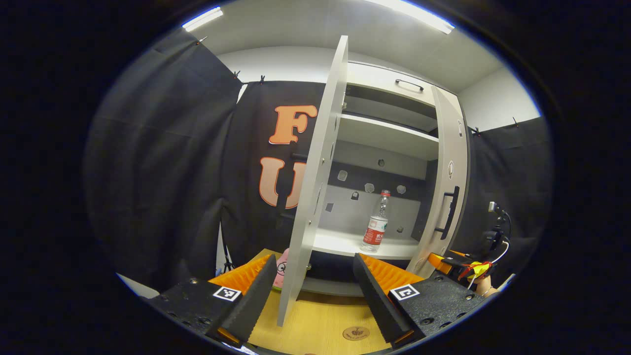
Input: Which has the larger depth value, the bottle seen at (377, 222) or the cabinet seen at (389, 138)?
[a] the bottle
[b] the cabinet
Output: [b] the cabinet
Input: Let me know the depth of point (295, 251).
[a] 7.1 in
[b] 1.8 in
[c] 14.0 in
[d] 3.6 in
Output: [a] 7.1 in
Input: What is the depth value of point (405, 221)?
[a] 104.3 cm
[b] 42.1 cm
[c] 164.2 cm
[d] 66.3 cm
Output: [d] 66.3 cm
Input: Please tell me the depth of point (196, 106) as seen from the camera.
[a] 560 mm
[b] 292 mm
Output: [a] 560 mm
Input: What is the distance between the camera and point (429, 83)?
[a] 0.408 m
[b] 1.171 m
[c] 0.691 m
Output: [a] 0.408 m
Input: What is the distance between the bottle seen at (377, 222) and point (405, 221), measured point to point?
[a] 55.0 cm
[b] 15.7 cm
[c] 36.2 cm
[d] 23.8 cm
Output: [c] 36.2 cm
